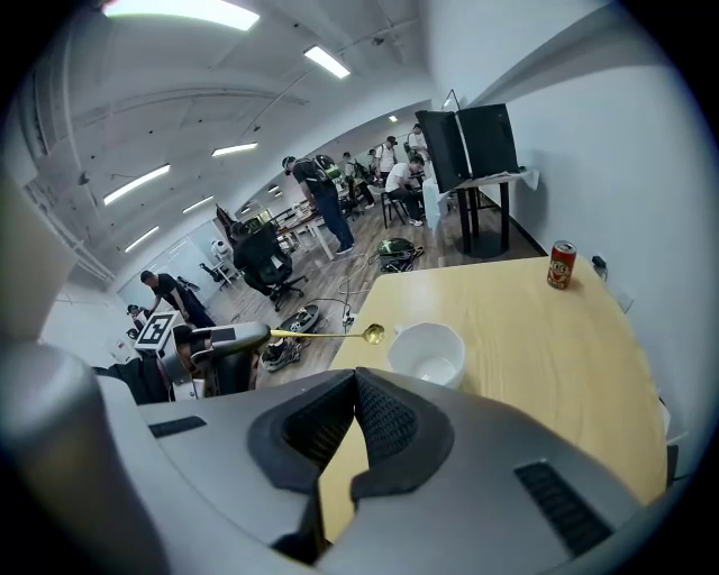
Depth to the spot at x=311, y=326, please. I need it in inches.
Approx. 63.0 in
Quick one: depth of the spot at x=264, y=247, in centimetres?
Approx. 193.8 cm
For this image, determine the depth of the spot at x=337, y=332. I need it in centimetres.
Approx. 143.6 cm
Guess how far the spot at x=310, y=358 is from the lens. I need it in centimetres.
Approx. 132.6 cm
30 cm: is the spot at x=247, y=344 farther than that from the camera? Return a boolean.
False
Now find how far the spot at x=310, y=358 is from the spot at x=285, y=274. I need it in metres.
Approx. 1.241 m
